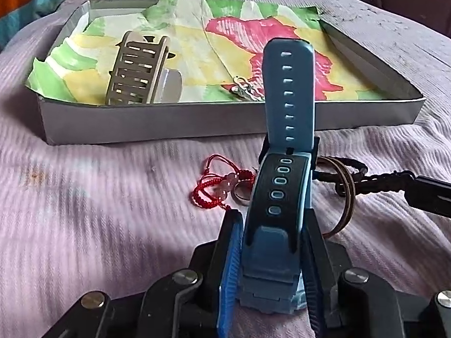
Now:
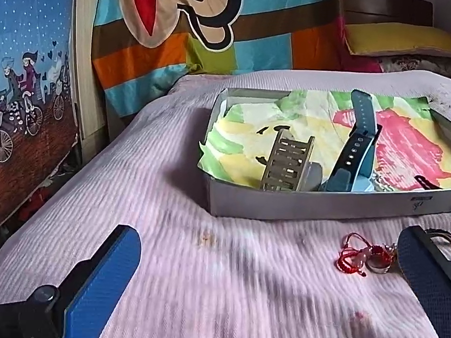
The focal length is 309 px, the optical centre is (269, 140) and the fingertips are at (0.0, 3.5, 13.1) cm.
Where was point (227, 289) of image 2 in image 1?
[53, 240]
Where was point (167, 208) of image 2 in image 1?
out of view
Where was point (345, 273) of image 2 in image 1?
[203, 208]
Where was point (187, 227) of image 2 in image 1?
[17, 164]
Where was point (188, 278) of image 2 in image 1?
[10, 231]
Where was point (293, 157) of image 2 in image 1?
[144, 63]
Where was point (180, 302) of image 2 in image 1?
out of view
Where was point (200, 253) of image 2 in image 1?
[27, 196]
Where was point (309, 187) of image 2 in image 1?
[163, 100]
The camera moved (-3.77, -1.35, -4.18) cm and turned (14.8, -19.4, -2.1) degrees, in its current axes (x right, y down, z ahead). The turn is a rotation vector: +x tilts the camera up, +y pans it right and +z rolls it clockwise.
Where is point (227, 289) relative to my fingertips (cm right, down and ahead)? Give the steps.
In image 1: (53, 240)
Lens distortion: too large to triangulate
Depth by eye ≈ 16.7 cm
Right of the camera ≈ -2.5 cm
Down from the camera ≈ 8.8 cm
From the fingertips = (right, down, depth) - fingertips = (-2.5, 8.8, 16.7) - (0.0, 3.5, 13.1) = (-2.5, 5.3, 3.6) cm
Between the fingers? no
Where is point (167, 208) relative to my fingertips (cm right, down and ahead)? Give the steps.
In image 1: out of view, so can't triangulate
Depth by eye ≈ 22.4 cm
Right of the camera ≈ -7.9 cm
Down from the camera ≈ 5.2 cm
From the fingertips = (right, down, depth) - fingertips = (-7.9, 5.2, 22.4) - (0.0, 3.5, 13.1) = (-7.9, 1.7, 9.3) cm
Between the fingers? no
